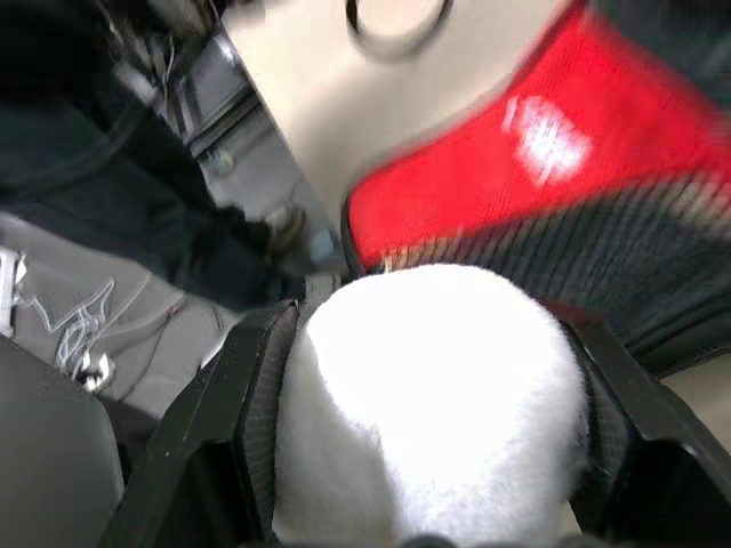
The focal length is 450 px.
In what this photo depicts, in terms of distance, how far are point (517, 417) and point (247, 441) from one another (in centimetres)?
3.9

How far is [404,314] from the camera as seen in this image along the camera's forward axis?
80 millimetres

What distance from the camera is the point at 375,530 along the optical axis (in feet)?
0.221

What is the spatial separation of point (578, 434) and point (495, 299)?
0.025 metres

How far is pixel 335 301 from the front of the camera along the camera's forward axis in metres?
0.089

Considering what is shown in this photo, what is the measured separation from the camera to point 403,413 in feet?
0.226

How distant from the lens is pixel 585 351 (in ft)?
0.238

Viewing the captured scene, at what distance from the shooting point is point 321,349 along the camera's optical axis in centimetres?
7.8

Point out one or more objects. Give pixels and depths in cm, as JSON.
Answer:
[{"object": "white rounded mass", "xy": [434, 400], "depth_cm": 6.9}]

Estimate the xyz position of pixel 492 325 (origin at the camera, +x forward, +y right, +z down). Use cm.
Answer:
(7.5, 2.2, 0.9)

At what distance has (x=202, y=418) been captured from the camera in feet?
0.208

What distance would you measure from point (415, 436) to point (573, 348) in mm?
31

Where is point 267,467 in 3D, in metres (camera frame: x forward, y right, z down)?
(0.070, -0.014, 0.030)

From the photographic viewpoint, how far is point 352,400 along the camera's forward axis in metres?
0.072
